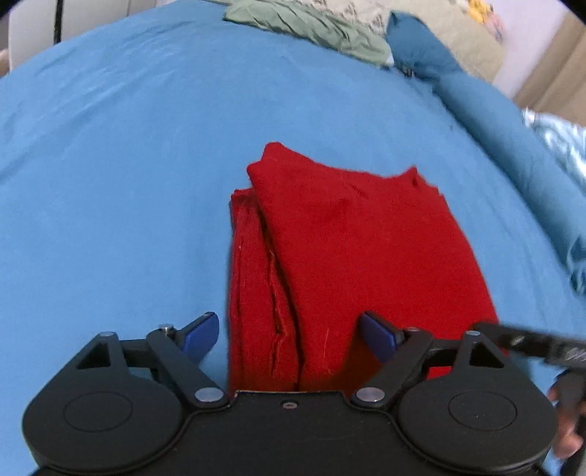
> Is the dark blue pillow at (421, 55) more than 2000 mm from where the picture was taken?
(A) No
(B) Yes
A
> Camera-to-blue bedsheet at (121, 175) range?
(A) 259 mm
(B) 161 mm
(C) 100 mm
B
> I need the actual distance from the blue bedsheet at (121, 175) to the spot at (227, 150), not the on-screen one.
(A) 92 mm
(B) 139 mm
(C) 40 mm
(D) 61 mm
A
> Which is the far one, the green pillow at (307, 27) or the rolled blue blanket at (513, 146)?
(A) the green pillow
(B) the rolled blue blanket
A
